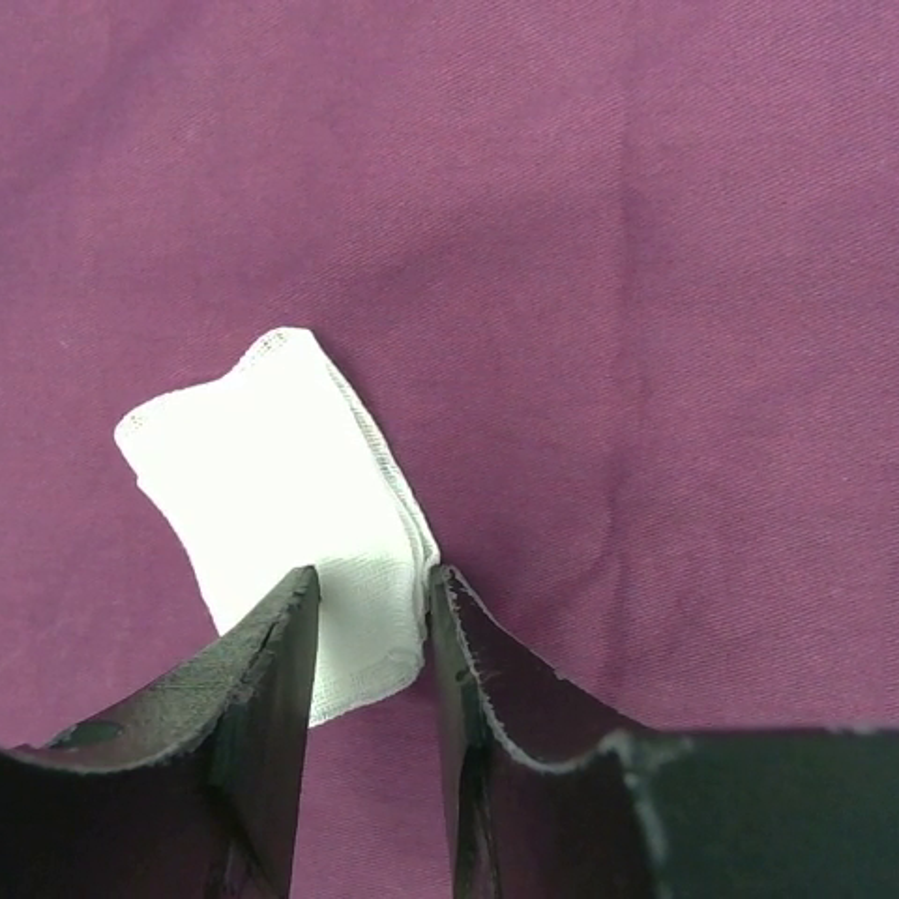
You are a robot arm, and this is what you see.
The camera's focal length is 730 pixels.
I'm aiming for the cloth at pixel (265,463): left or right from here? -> Left, as far as I can tell.
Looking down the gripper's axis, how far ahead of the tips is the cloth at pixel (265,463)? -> The cloth at pixel (265,463) is 2.1cm ahead.
